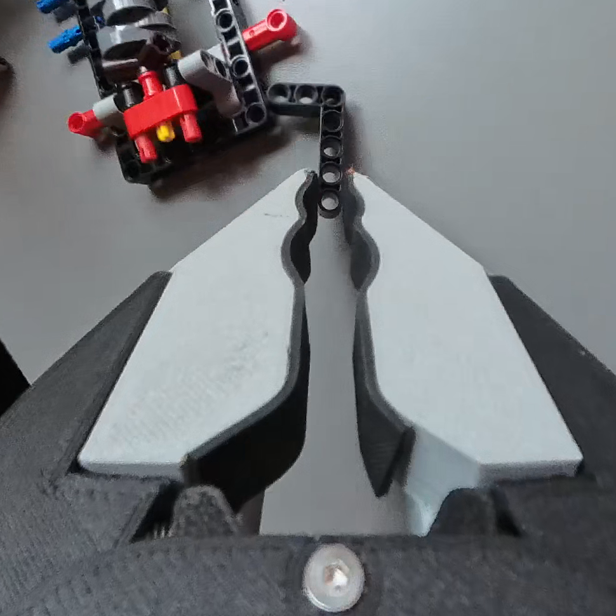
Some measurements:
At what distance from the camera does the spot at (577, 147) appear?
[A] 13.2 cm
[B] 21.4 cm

A

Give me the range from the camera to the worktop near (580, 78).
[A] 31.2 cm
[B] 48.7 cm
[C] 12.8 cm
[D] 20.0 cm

C

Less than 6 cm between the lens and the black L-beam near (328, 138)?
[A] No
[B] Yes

A

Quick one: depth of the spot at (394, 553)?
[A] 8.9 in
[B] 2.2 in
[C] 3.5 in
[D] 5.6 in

B

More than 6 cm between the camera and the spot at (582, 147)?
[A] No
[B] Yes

B

